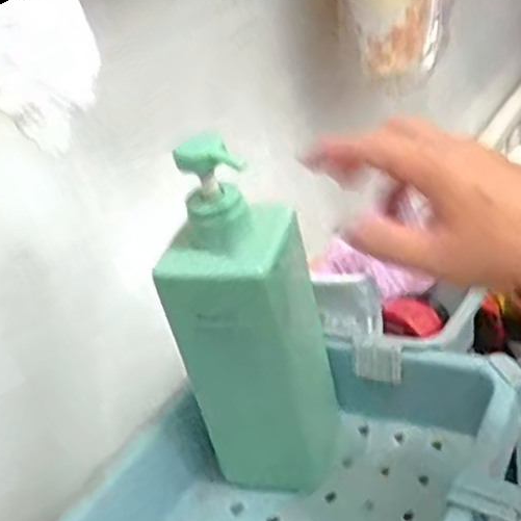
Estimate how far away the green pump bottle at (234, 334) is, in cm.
45.3
